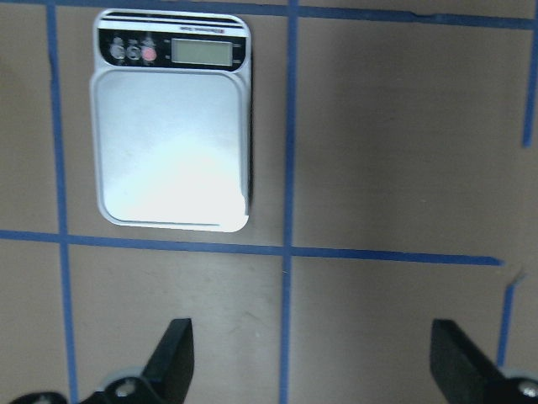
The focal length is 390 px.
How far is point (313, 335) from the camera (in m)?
0.430
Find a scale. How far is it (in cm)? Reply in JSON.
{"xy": [171, 84], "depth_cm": 35.8}
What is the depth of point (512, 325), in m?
0.427
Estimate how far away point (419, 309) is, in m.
0.425
